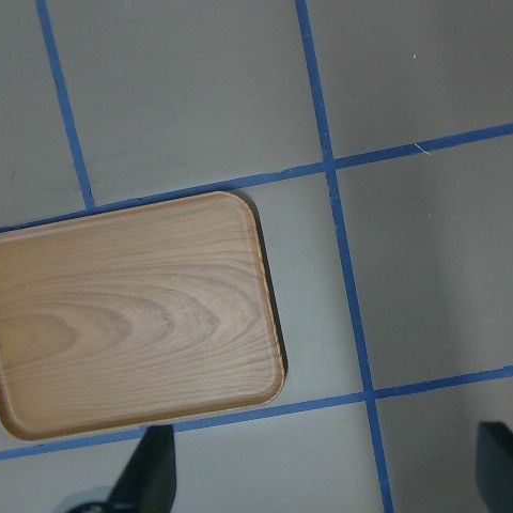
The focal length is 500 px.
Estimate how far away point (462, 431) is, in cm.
52.0
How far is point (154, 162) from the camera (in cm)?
49.4
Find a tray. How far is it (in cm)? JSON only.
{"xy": [126, 310], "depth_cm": 51.4}
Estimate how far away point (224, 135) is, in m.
0.487
